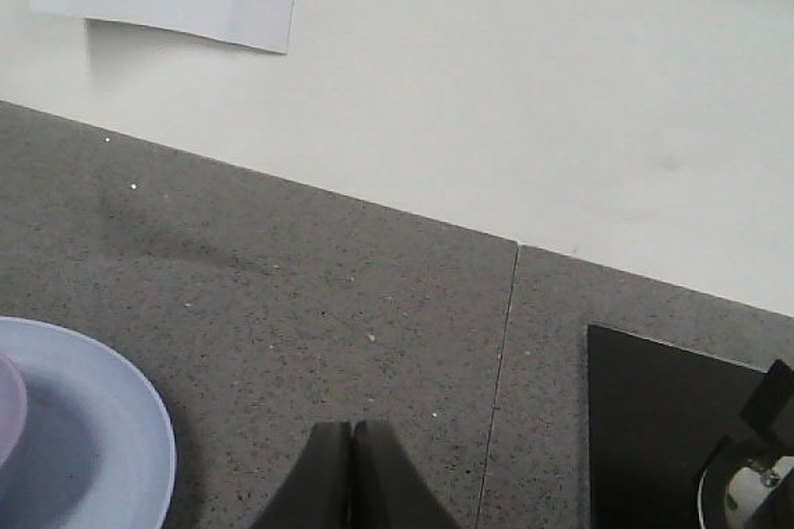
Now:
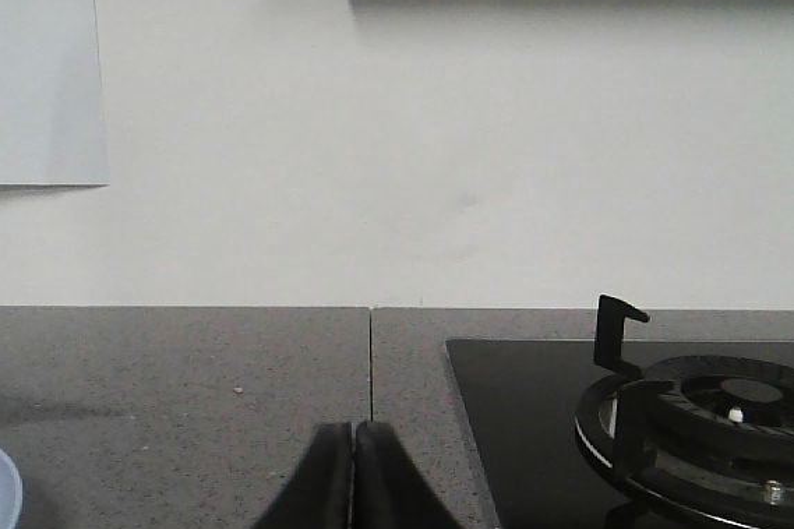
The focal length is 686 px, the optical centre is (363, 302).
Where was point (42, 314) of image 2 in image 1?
[201, 178]
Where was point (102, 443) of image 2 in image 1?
[243, 381]
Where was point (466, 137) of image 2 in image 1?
[691, 95]
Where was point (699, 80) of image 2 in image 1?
out of view
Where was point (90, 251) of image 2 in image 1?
[253, 117]
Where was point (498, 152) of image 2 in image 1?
[722, 121]
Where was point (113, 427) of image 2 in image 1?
[254, 362]
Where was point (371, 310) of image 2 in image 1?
[519, 248]
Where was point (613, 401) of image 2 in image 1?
[744, 469]
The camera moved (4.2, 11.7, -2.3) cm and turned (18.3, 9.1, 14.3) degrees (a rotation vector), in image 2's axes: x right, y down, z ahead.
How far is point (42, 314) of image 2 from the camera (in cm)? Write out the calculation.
Same point in image 1: (201, 178)
Lens distortion: small
Without the rotation = (201, 178) rotated by (-18.3, -9.1, -14.3) degrees = (81, 457)
Disparity in y = 457 − 314 = 143 px
Pixels from centre = 457 − 302 = 155 px
Depth = (focal length × move down − pixels from centre × move ahead) ÷ disparity = (686 × 11.7 − 155 × (-2.3)) ÷ 143 = (8026.2 − (-356.5)) ÷ 143 = 8382.7 ÷ 143 = 58.6 cm
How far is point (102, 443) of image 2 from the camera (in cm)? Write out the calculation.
Same point in image 1: (243, 381)
Lens distortion: small
Without the rotation = (243, 381) rotated by (-18.3, -9.1, -14.3) degrees = (165, 675)
Disparity in y = 675 − 443 = 232 px
Pixels from centre = 675 − 302 = 373 px
Depth = (focal length × move down − pixels from centre × move ahead) ÷ disparity = (686 × 11.7 − 373 × (-2.3)) ÷ 232 = (8026.2 − (-857.9)) ÷ 232 = 8884.1 ÷ 232 = 38.3 cm
